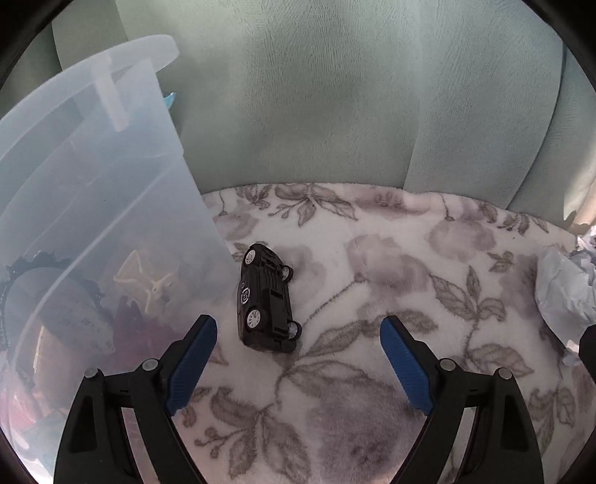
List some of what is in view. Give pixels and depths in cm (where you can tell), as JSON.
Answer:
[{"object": "clear plastic container", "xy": [112, 186]}, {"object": "toy car", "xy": [266, 300], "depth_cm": 13.2}, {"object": "floral blanket", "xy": [391, 298], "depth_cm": 13.1}]

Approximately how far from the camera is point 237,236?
193 mm

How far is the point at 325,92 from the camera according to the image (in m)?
0.120

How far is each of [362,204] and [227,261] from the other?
0.114m

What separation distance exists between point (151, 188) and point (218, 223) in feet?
0.417

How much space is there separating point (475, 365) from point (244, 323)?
139mm

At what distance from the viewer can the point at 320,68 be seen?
4.13 inches

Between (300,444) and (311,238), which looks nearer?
(300,444)

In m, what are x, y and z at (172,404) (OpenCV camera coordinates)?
(-0.041, 0.049, 0.056)

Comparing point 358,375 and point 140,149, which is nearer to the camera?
point 140,149

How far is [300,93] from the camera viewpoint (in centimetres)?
12.2

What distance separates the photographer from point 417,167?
0.437ft

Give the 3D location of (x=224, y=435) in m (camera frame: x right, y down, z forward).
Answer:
(-0.041, 0.103, 0.097)

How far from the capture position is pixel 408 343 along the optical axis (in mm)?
82

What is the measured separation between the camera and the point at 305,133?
150mm

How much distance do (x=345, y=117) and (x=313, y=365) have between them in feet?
0.517

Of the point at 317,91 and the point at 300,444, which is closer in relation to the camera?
the point at 300,444

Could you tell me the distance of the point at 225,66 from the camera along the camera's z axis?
0.335 ft
